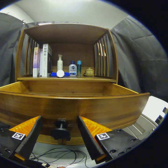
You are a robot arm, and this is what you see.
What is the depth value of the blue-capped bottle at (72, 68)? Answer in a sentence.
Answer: The distance between the lens and the blue-capped bottle at (72, 68) is 56cm.
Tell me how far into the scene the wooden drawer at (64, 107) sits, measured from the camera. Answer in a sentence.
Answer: The wooden drawer at (64, 107) has a depth from the camera of 14cm.
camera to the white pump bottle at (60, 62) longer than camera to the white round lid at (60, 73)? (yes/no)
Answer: yes
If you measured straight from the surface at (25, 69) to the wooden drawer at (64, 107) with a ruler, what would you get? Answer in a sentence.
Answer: Taking depth into account, the surface at (25, 69) and the wooden drawer at (64, 107) are 42cm apart.
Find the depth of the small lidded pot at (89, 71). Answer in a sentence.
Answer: The camera is separated from the small lidded pot at (89, 71) by 60cm.
